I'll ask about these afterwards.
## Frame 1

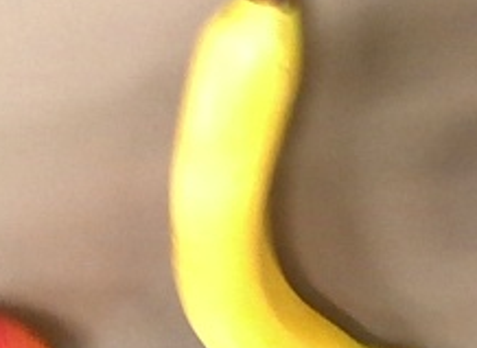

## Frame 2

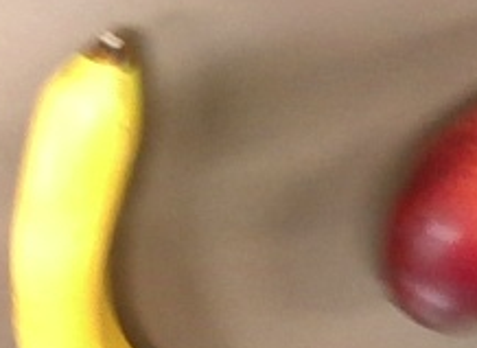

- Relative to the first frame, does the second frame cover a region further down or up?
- up
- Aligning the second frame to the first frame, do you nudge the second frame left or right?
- right
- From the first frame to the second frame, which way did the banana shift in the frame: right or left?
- left
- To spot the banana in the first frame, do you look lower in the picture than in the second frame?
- no
